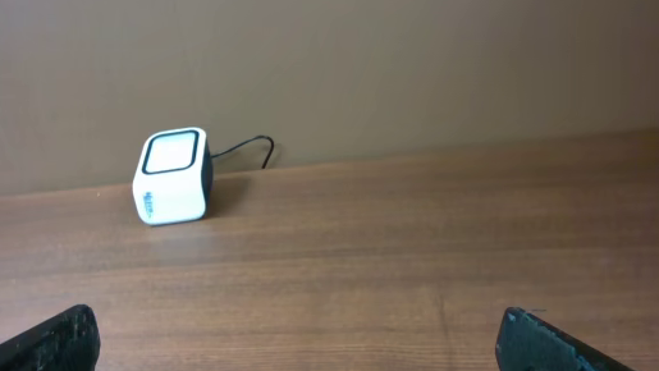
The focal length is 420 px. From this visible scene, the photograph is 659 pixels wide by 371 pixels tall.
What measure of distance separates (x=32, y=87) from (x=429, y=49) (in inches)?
23.57

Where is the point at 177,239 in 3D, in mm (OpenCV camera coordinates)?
(-185, 66, 492)

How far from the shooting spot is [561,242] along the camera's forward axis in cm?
41.6

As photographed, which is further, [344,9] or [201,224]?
[344,9]

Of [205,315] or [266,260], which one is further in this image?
[266,260]

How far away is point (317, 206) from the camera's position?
525mm

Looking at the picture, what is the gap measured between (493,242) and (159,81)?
499 mm

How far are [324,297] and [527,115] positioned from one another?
433mm

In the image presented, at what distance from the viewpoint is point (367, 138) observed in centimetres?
64.3

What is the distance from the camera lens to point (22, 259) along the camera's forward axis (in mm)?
491

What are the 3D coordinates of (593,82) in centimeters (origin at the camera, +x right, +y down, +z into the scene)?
(36.7, -14.5, 60.2)

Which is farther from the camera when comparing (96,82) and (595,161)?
(96,82)

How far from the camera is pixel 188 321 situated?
36.9 cm

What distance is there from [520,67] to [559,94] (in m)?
0.073

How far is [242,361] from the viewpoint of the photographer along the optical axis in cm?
32.5

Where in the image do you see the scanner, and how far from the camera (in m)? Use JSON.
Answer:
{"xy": [172, 175], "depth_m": 0.508}

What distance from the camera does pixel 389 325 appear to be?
34.4cm

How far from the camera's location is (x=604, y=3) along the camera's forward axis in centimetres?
55.4
